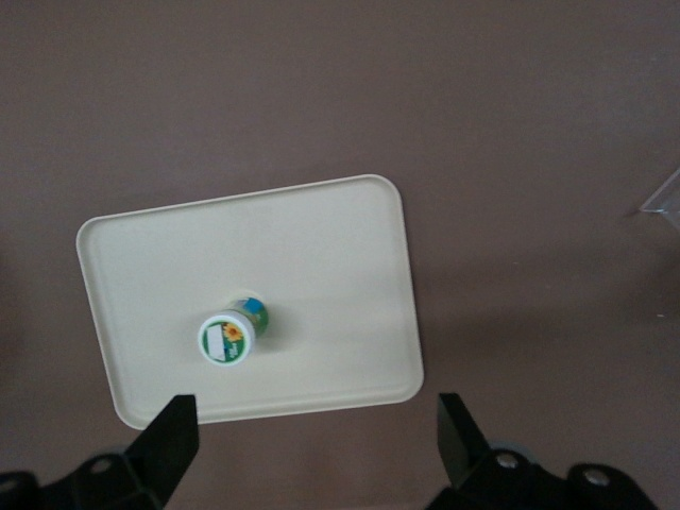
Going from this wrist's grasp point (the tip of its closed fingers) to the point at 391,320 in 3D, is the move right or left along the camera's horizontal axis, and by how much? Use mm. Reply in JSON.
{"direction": "right", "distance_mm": 64}

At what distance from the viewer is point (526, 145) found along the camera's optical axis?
44.5cm

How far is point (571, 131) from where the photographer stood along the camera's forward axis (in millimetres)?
441

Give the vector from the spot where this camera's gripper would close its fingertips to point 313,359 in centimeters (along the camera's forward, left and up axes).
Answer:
(33.8, 2.8, -7.2)

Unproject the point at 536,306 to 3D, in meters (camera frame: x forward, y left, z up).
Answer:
(0.470, -0.220, -0.059)

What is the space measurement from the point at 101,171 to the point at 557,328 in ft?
1.850

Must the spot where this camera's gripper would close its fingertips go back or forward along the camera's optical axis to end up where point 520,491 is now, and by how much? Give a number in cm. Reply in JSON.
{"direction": "back", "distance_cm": 7.1}

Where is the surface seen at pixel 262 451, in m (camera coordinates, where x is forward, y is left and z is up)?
(0.516, 0.104, -0.248)

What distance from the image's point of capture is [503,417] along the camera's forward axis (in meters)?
0.490

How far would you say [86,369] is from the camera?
514 mm

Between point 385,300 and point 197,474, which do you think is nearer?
point 385,300

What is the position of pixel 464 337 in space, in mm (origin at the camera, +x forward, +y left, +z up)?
(480, -141, -96)

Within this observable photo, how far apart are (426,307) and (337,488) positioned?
26.0cm

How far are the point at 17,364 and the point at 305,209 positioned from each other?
0.424 meters

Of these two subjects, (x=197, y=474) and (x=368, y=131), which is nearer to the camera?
(x=368, y=131)

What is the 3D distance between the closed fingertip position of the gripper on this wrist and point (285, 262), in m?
0.332

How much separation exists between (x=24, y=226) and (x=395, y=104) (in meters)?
0.466

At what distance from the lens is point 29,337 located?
51.3 centimetres

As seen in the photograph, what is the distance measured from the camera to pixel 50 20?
1.505ft

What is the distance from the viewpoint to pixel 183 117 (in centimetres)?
46.4

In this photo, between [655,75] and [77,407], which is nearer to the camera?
[655,75]

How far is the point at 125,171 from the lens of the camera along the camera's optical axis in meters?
0.477

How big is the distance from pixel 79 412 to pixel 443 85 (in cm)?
60.0

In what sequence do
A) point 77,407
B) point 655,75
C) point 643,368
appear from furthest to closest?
point 77,407
point 643,368
point 655,75

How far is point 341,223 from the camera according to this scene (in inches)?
18.42

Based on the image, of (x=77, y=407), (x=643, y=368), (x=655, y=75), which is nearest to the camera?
(x=655, y=75)

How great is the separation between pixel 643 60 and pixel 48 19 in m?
0.652
